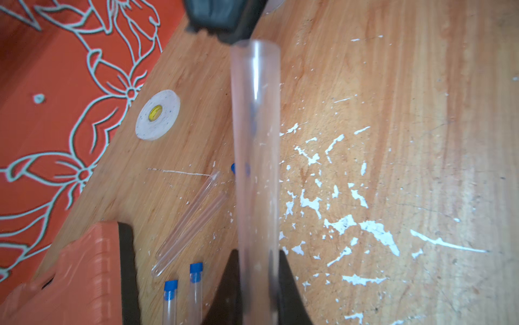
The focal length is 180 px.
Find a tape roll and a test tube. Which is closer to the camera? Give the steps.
Tape roll: pixel (159, 112), depth ≈ 40.9 cm
Test tube: pixel (172, 285), depth ≈ 23.9 cm
Depths: 23.9 < 40.9
Closer: test tube
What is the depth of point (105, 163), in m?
0.438
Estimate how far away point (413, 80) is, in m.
0.224
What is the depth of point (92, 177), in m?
0.437
